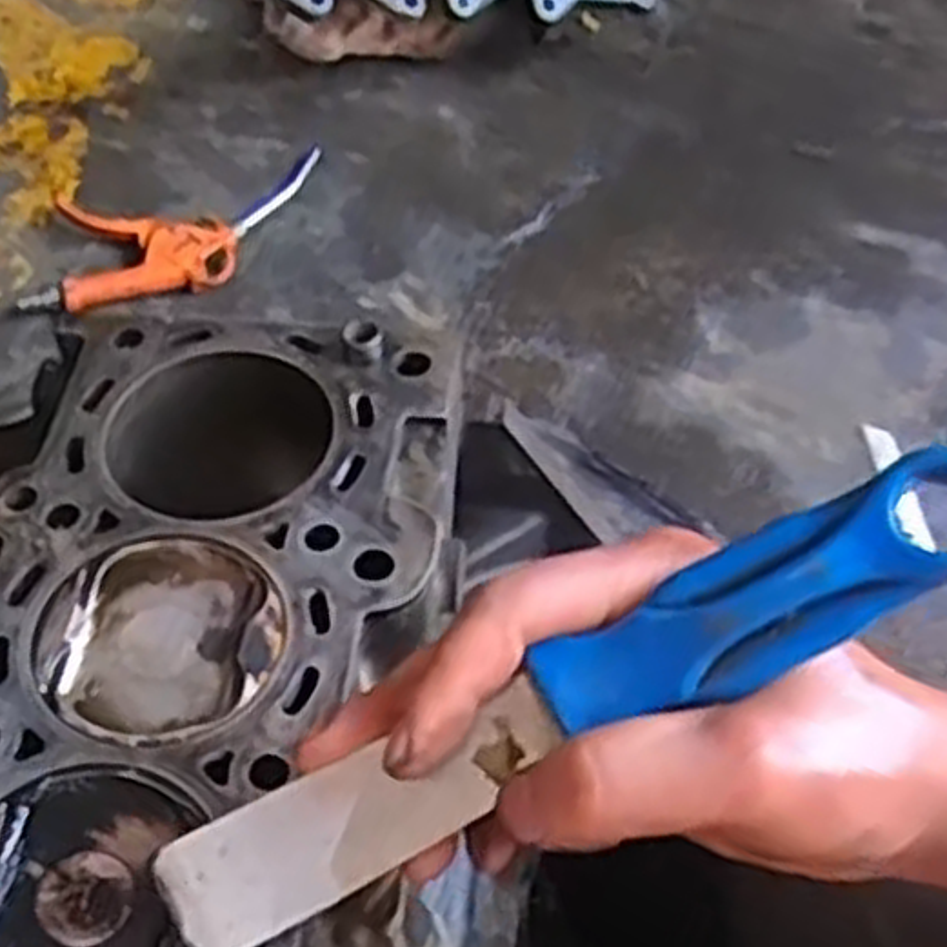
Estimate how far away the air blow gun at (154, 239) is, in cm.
87.8
